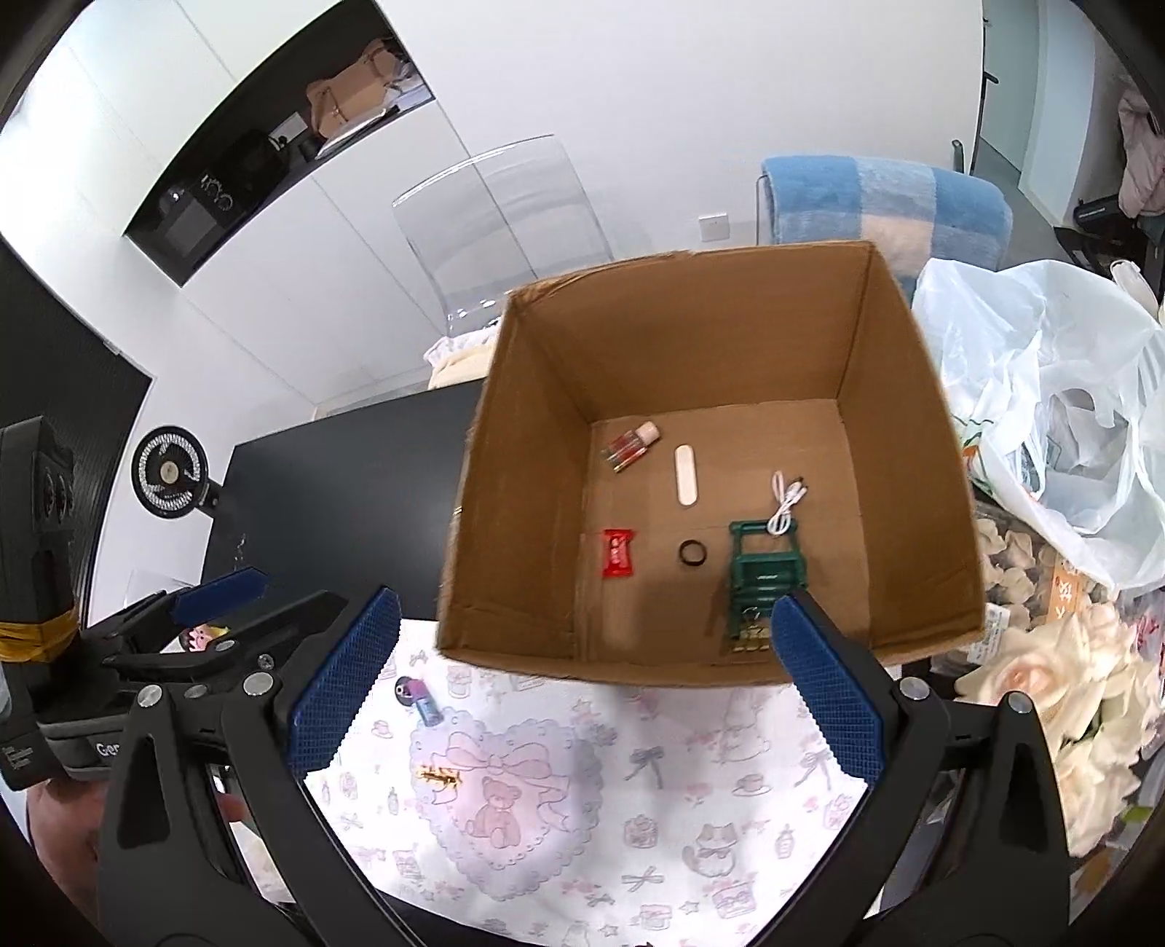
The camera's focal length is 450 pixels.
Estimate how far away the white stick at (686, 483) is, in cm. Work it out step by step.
True size ≈ 5.6 cm
Edges: (683, 444), (689, 506)
Size in the image = √((689 − 683)² + (506 − 444)²) = 62 px
Distance from the camera = focal length × true size ÷ size in the image = 450 × 5.6 ÷ 62 = 40.6 cm
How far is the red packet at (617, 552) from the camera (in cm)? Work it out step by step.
True size ≈ 4.5 cm
Edges: (617, 529), (617, 578)
Size in the image = 578 − 529 = 49 px
Distance from the camera = focal length × true size ÷ size in the image = 450 × 4.5 ÷ 49 = 41.3 cm
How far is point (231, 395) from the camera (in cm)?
125.7
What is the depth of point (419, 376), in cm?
152.9
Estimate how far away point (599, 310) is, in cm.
30.0
